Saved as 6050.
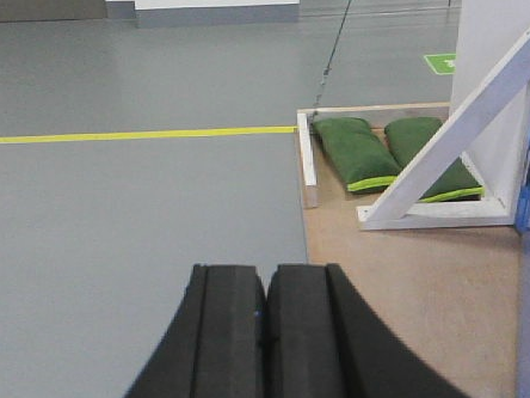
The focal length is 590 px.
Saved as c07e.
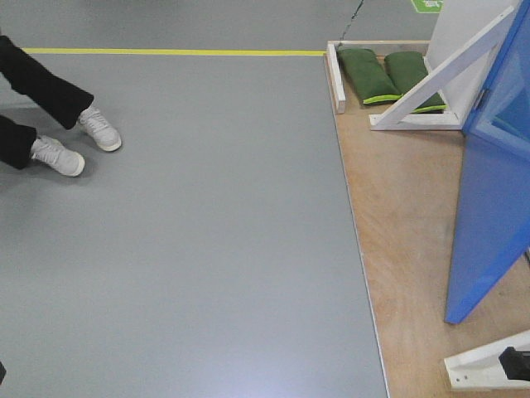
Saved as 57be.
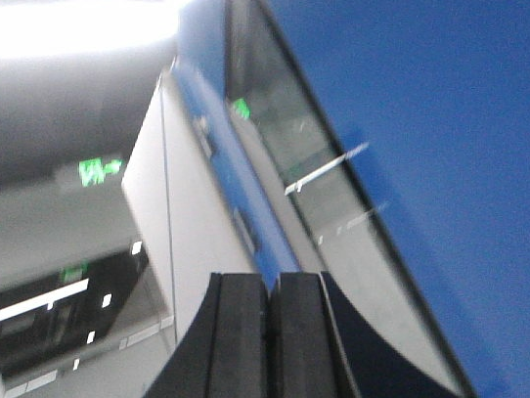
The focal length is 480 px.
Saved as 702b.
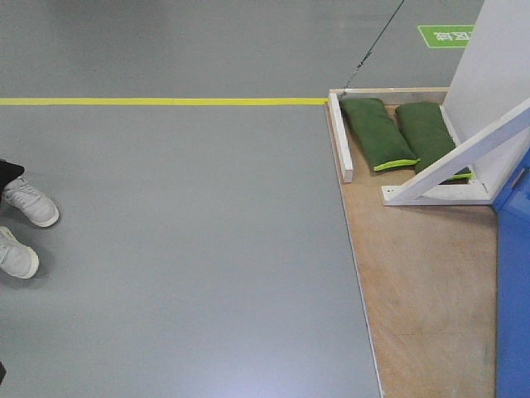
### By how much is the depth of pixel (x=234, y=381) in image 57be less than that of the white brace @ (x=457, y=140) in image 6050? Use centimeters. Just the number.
139

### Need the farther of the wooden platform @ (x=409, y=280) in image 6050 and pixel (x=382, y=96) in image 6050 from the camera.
pixel (x=382, y=96) in image 6050

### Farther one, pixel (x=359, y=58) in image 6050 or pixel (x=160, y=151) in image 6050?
pixel (x=359, y=58) in image 6050

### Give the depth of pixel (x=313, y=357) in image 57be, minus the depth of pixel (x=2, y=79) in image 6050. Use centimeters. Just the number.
-275

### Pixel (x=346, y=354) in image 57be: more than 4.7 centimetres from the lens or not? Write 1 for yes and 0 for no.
1

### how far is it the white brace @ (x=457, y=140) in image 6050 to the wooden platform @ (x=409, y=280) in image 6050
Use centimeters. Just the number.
37

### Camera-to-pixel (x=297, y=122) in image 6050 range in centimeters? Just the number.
207

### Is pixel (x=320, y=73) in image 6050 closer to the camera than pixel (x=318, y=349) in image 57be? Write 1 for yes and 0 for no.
0

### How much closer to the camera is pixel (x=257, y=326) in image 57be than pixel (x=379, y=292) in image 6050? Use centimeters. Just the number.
132

